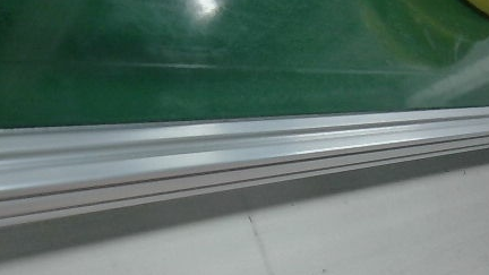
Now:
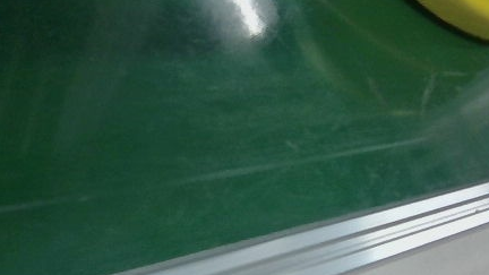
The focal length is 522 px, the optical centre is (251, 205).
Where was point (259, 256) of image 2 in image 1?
[165, 137]
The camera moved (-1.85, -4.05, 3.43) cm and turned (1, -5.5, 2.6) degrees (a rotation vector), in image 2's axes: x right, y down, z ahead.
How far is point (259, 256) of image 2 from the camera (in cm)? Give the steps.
In image 1: (165, 137)
Lens distortion: small
Corrected for the turn = (165, 137) rotated by (-1, 5.5, -2.6) degrees = (213, 150)
Parallax in y = 150 − 256 = -106 px
Pixels from centre = 150 − 205 = -55 px
Depth = (focal length × move down − pixels from centre × move ahead) / parallax = (522 × (-4.05) − (-55) × 3.43) / (-106) = (-2114.1 − (-188.65)) / (-106) = -1925.45 / (-106) = 18.2 cm
